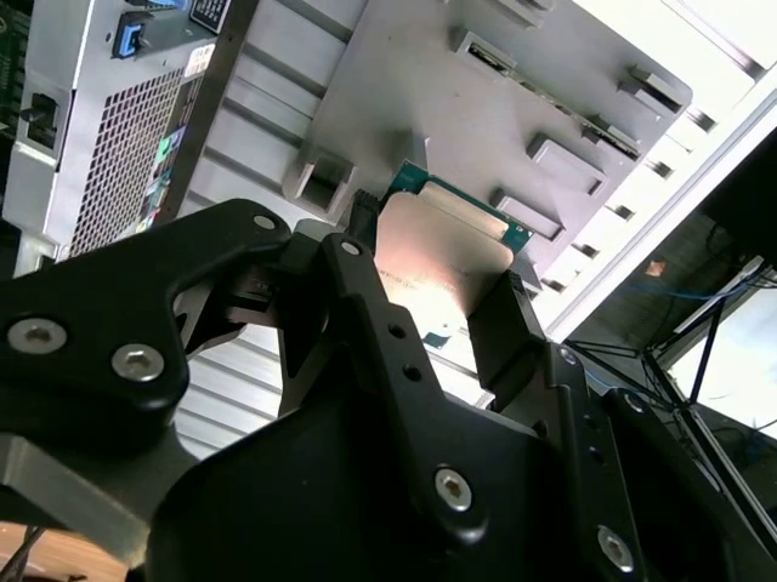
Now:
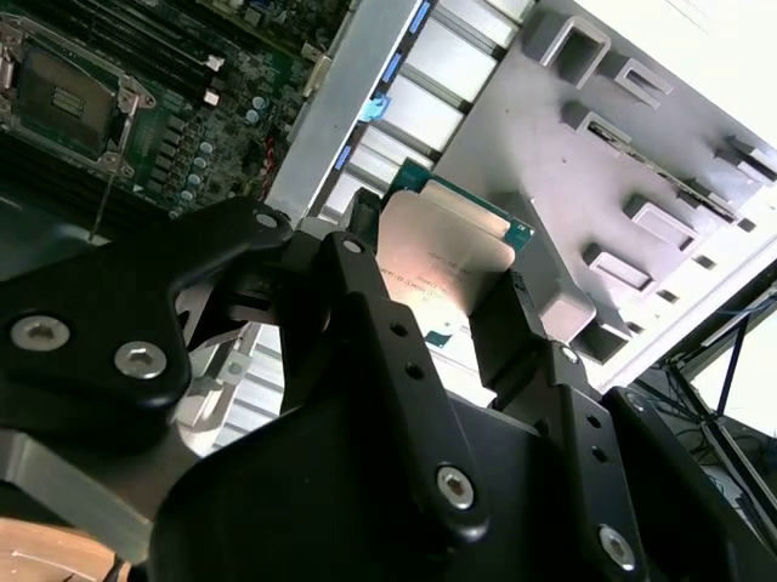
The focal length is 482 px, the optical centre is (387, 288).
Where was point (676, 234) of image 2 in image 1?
[583, 177]
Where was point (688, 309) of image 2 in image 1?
[610, 265]
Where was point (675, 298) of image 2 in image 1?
[595, 253]
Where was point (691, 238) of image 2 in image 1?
[599, 181]
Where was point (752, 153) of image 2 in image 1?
[649, 79]
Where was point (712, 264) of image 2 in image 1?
[630, 214]
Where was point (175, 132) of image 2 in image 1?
hidden
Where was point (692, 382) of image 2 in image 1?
[669, 372]
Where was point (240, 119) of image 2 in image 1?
hidden
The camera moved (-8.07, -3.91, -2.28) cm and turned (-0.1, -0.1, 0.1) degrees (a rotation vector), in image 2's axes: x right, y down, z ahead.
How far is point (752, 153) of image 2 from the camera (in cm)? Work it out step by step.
Match in image 1: (649, 79)
Lens distortion: small
With the camera's turn undone = (649, 79) rotated by (0.1, 0.1, -0.1) degrees = (650, 77)
Disparity in x = 650 − 752 = -102 px
Pixels from centre = 650 − 387 = 263 px
Depth = (focal length × move right − pixels from centre × move ahead) / disparity = (482 × (-8.07) − 263 × (-2.28)) / (-102) = (-3889.74 − (-599.64)) / (-102) = -3290.1 / (-102) = 32.3 cm
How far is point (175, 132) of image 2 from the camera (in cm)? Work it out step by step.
Match in image 1: hidden, so can't triangulate
Depth by eye ≈ 32.1 cm
